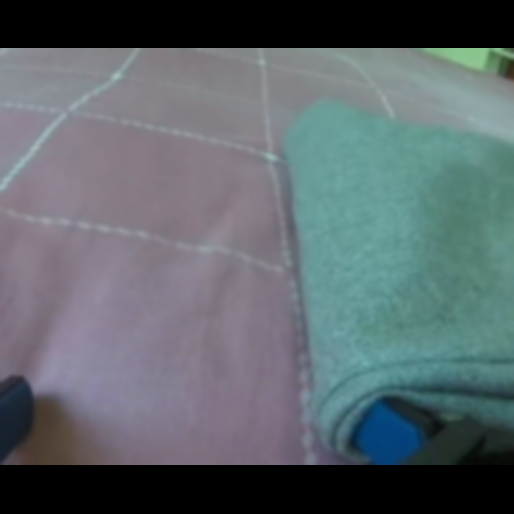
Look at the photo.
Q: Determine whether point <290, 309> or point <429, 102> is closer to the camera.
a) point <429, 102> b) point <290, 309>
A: b) point <290, 309>
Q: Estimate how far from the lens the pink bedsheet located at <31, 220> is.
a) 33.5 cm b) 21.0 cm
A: b) 21.0 cm
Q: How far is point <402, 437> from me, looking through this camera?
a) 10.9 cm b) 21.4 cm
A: a) 10.9 cm
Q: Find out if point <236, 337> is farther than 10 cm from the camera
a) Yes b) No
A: a) Yes
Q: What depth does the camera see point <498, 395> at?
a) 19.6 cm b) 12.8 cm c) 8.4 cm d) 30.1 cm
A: b) 12.8 cm
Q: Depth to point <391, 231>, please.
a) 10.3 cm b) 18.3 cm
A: b) 18.3 cm
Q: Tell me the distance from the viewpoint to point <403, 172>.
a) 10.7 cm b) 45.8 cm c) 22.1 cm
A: c) 22.1 cm
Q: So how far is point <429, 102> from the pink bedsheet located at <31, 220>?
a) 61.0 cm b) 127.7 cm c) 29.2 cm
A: a) 61.0 cm
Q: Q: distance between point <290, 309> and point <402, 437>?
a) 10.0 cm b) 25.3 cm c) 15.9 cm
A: a) 10.0 cm
